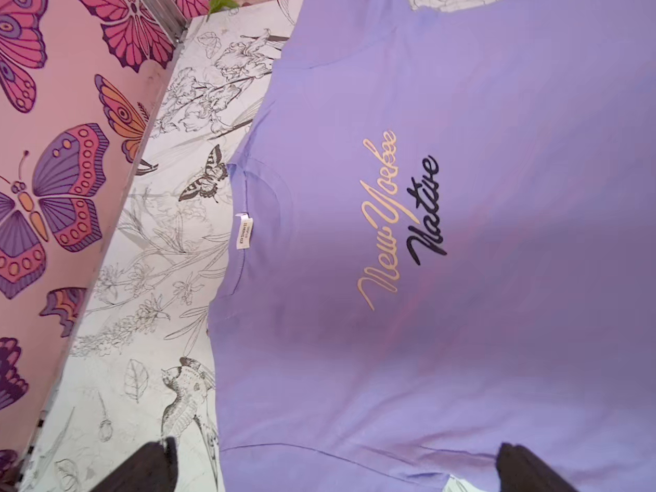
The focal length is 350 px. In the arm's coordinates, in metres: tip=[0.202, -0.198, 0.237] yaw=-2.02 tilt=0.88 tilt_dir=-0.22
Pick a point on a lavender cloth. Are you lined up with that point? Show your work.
Lavender cloth: at (617, 318)
Going straight down, the gripper lands at: (407, 428)
Error right in the picture ≈ 0.174 m
Error up in the picture ≈ 0.077 m
Picture right, in the arm's axes = (cos(yaw), sin(yaw)) = (cos(-2.02), sin(-2.02)) = (-0.434, -0.901)
Picture up, in the arm's axes = (-sin(yaw), cos(yaw)) = (0.901, -0.434)
Move = error right × picture right + error up × picture up = 0.174 × (-0.434, -0.901) + 0.077 × (0.901, -0.434) = (-0.006, -0.190) m
New position = tip + move = (0.202, -0.198) + (-0.006, -0.190) = (0.196, -0.388) m
Distance to move = √((-0.006)² + (-0.190)²) = 0.190 m
Lined up (within 0.02 m)? 0.190 ≥ 0.02, so no
